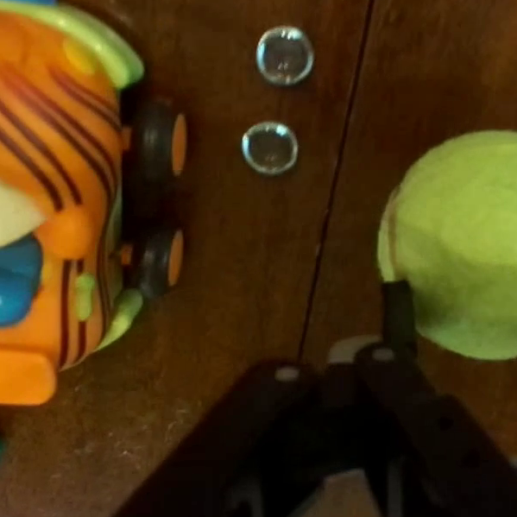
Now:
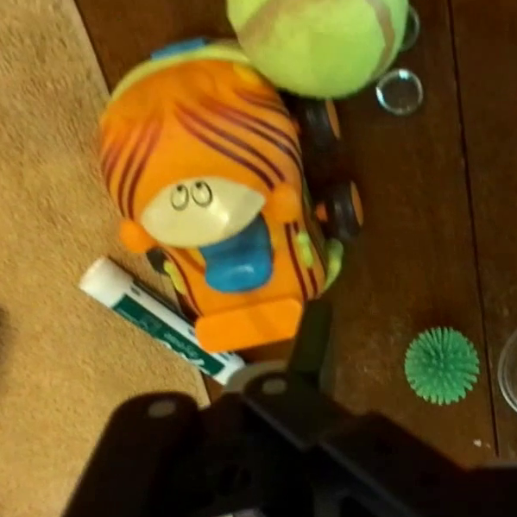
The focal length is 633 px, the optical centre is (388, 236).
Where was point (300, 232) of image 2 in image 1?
[84, 274]
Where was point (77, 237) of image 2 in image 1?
out of view
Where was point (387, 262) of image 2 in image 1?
[193, 335]
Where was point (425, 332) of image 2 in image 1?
hidden
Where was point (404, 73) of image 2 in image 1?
[282, 129]
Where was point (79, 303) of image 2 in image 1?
out of view
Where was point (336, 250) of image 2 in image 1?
[130, 305]
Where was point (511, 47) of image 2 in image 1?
[409, 143]
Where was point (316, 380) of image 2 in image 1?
on the gripper
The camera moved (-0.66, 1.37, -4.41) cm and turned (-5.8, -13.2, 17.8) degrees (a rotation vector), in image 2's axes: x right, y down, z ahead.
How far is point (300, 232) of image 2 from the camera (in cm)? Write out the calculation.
In image 1: (84, 274)
Lens distortion: small
Without the rotation = (84, 274) rotated by (5.8, 13.2, -17.8) degrees = (262, 273)
Disparity in y = 273 - 232 = 41 px
Pixels from centre = 273 - 236 = 37 px
Depth = (focal length × move down - pixels from centre × move ahead) / disparity = (633 × 1.37 - 37 × (-4.41)) / 41 = (867.21 - (-163.17)) / 41 = 1030.38 / 41 = 25.1 cm
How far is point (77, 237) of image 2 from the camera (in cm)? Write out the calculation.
In image 1: out of view, so can't triangulate
Depth ≈ 30.1 cm
